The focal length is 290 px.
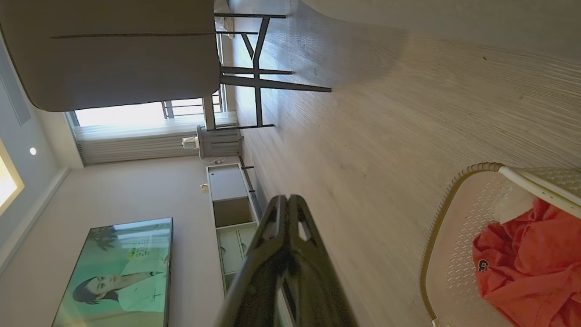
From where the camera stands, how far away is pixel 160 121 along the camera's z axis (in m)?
3.974

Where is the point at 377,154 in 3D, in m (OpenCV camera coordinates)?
(0.254, -0.027, 0.843)

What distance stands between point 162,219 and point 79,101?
7.925 ft

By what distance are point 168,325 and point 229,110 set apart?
9.230 feet

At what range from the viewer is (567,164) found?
0.392 metres

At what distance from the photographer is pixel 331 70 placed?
42.06 inches

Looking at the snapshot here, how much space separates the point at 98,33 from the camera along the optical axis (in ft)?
2.418

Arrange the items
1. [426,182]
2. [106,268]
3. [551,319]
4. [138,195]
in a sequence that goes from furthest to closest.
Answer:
1. [138,195]
2. [106,268]
3. [426,182]
4. [551,319]

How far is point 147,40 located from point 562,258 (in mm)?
984

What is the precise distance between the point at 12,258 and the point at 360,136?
3.367 metres

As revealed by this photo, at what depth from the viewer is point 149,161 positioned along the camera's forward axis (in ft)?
13.167

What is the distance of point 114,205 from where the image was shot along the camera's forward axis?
3223 millimetres

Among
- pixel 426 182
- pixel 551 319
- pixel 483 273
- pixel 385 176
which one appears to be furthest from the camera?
pixel 385 176

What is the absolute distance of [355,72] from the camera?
0.904 metres

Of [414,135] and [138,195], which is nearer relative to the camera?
[414,135]

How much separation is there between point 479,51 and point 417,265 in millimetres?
508

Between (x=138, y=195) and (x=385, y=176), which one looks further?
(x=138, y=195)

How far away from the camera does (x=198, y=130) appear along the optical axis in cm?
369.1

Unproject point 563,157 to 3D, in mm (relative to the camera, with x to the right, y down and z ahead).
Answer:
(380, -8, 396)

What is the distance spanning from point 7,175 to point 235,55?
9.026 ft

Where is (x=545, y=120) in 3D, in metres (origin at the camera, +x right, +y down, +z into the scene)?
(0.367, -0.062, 0.411)

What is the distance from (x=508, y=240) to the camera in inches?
17.09

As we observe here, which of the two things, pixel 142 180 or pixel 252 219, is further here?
pixel 142 180
